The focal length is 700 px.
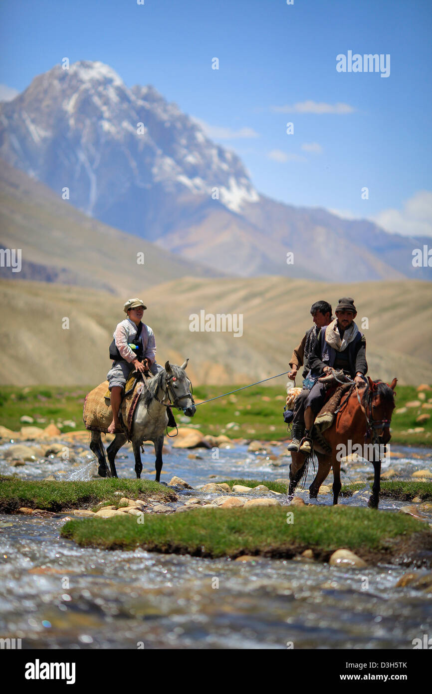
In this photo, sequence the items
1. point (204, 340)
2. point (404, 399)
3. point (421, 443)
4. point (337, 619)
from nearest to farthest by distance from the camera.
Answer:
point (337, 619), point (421, 443), point (404, 399), point (204, 340)

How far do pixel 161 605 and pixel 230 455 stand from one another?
17248mm

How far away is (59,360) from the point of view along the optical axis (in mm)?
58500

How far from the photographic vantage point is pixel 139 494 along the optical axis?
476 inches

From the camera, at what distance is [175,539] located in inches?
342

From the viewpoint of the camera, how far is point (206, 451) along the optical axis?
966 inches

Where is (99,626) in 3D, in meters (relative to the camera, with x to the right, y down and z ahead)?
(-1.04, 2.50, 6.24)

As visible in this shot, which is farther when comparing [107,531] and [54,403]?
[54,403]

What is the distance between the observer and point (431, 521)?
1078 cm

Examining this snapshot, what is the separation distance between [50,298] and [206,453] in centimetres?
5272

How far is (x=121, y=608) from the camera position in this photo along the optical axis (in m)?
6.62

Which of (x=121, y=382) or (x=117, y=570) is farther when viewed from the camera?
(x=121, y=382)

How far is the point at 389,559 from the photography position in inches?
325

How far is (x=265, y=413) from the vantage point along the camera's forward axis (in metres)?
33.9

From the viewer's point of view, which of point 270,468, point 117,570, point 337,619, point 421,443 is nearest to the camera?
point 337,619

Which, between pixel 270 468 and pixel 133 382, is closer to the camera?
pixel 133 382

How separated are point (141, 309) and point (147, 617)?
796cm

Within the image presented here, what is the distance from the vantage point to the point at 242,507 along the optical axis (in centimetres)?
1031

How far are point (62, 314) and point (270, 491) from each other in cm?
5438

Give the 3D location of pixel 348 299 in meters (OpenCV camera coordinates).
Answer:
(2.08, -0.74, 10.95)

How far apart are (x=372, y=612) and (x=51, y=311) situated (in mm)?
60771

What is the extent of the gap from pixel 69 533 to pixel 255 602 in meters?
3.38

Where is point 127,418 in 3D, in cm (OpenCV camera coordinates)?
(-169, 137, 1337)
